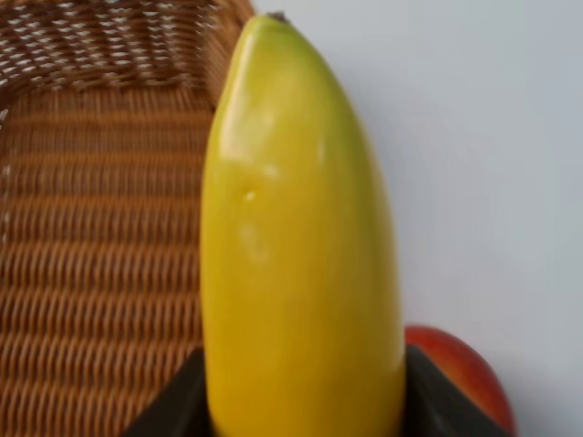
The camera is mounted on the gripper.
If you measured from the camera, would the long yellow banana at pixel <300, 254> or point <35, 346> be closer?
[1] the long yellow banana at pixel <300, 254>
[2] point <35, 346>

[1]

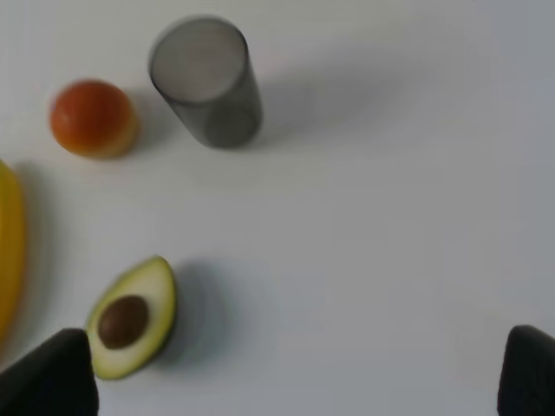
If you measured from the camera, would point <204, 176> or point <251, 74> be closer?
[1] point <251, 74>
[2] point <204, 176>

[1]

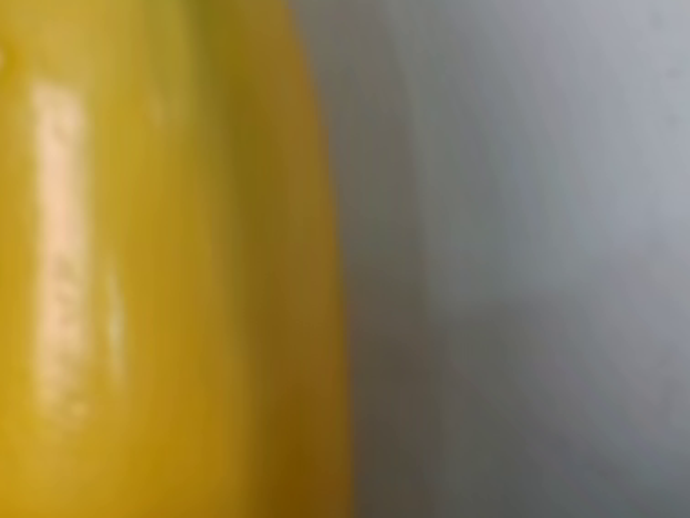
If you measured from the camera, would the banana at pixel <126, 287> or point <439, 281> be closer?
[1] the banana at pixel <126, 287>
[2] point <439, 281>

[1]

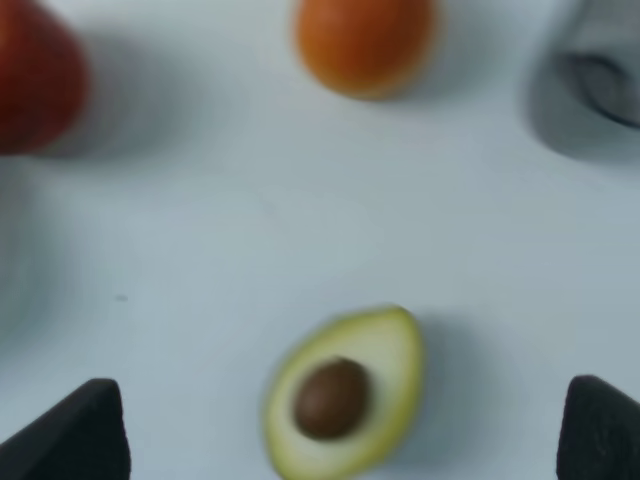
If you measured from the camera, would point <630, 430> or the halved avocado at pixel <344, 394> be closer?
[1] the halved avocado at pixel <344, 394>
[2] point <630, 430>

[2]

